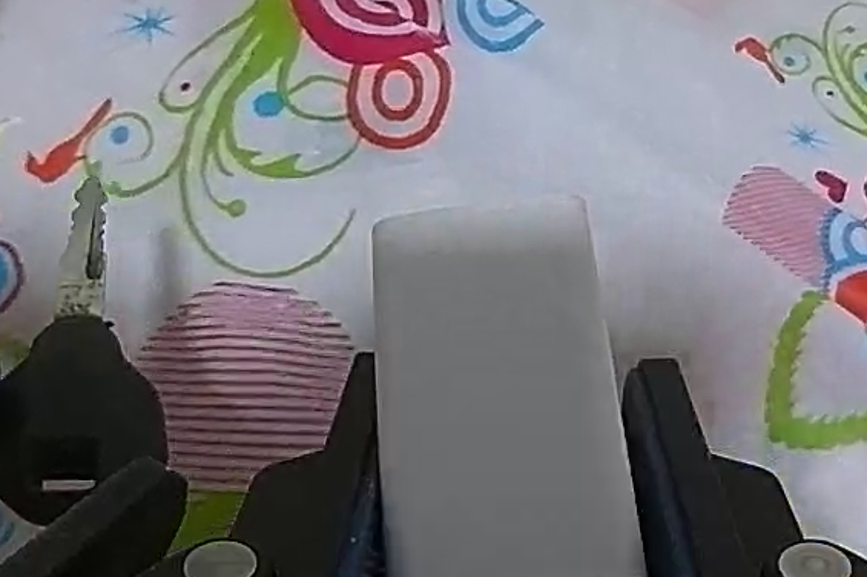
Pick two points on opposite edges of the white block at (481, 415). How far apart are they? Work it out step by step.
Actual size ≈ 2.4 cm
Edge pixels: (377, 426), (617, 402)
Apparent size = √((617 − 377)² + (426 − 402)²) = 241 px
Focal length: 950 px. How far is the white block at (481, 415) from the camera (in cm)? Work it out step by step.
Distance from the camera = focal length × actual size / apparent size = 950 × 2.4 / 241 = 9.5 cm
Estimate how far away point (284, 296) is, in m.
0.209
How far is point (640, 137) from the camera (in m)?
0.235
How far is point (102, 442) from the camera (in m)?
0.127
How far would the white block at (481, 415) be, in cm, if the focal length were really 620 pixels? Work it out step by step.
Distance from the camera = focal length × actual size / apparent size = 620 × 2.4 / 241 = 6.2 cm
